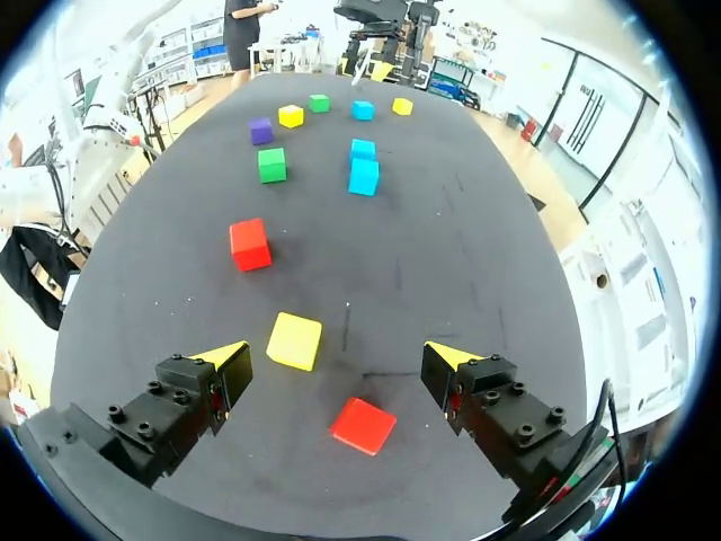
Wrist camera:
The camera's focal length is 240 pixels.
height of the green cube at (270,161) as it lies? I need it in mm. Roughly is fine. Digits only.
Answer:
31
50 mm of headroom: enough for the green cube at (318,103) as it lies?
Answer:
yes
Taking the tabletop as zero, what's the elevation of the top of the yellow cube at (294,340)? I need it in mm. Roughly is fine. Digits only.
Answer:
31
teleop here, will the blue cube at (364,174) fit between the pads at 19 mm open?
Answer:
no
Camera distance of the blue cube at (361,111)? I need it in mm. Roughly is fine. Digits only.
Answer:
373
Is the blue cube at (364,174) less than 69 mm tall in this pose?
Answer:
yes
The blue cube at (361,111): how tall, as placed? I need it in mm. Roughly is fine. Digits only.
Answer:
30
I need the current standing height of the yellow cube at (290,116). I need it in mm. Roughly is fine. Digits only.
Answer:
29
